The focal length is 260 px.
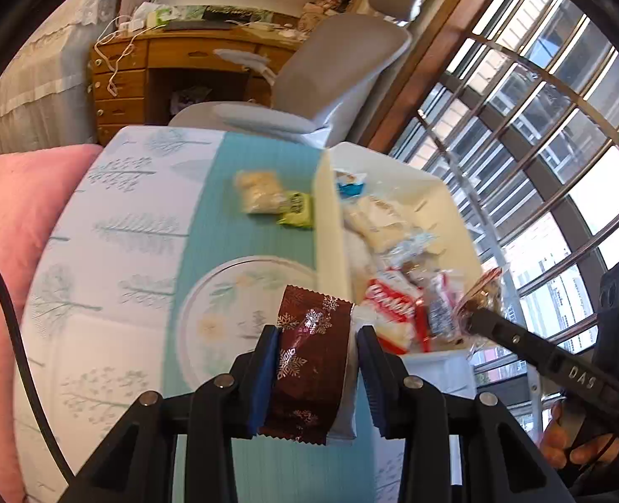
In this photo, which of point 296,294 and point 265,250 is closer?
point 296,294

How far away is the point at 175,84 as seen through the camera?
3.695ft

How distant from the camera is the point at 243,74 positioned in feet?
2.935

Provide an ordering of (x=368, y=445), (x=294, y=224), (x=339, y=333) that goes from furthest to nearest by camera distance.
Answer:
1. (x=294, y=224)
2. (x=368, y=445)
3. (x=339, y=333)

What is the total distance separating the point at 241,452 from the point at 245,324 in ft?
0.455

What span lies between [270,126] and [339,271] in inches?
15.07

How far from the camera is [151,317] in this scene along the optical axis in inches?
9.14

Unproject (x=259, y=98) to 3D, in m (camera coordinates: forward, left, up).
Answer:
(0.984, 0.222, 0.677)

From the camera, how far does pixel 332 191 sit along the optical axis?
29.8 centimetres

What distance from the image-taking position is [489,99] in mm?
474

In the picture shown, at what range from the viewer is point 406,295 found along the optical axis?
0.824 feet

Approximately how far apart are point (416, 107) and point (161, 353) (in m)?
0.983

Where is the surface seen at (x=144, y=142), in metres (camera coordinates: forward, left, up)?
(0.369, 0.299, 0.204)

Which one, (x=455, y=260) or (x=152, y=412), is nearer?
(x=152, y=412)

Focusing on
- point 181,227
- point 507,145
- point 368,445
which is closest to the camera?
point 368,445

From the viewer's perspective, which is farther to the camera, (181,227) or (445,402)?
(181,227)

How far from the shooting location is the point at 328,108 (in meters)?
0.584

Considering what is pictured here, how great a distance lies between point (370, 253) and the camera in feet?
1.029

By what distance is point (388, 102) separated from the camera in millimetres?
790

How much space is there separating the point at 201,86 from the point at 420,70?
1262 millimetres

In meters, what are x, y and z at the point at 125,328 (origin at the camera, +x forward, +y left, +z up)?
(0.215, 0.197, -0.078)

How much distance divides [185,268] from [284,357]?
0.227 metres

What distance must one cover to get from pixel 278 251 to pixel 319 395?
25.4cm
